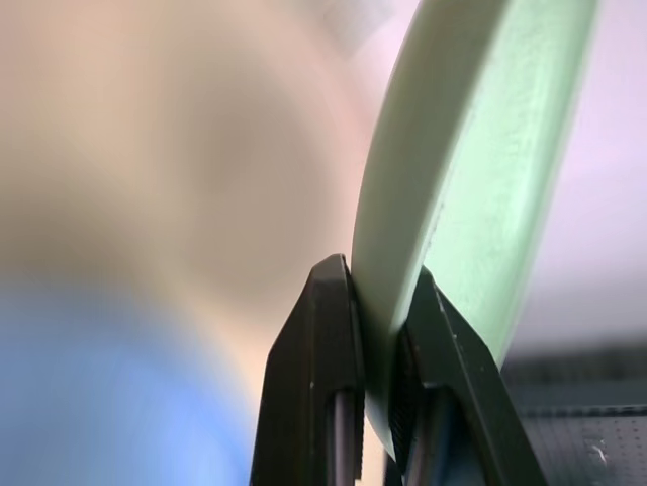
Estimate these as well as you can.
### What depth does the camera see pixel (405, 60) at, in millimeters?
roughly 73mm

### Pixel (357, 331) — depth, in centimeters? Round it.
roughly 6cm

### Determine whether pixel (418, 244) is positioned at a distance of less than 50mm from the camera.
no

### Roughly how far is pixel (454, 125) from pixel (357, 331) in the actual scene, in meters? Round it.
roughly 0.04m

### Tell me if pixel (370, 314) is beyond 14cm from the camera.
no

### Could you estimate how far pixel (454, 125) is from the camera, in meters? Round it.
roughly 0.06m

